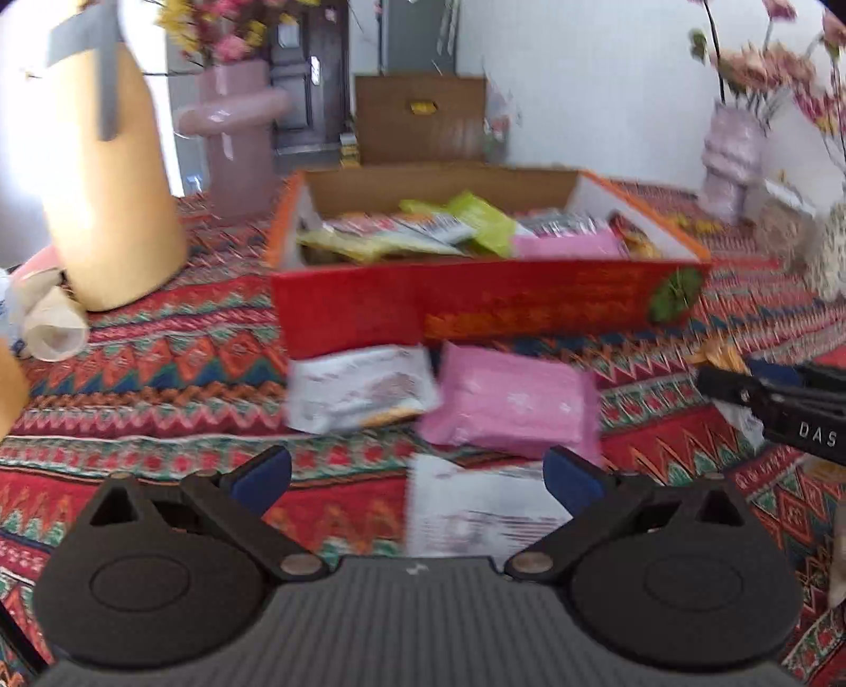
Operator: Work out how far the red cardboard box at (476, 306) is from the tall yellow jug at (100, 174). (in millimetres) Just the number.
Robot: 324
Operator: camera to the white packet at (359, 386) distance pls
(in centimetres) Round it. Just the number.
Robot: 21
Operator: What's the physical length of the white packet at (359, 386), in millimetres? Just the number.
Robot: 81
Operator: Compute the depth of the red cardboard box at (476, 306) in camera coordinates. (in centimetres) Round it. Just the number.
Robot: 23
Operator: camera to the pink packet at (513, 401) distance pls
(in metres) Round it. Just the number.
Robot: 0.20
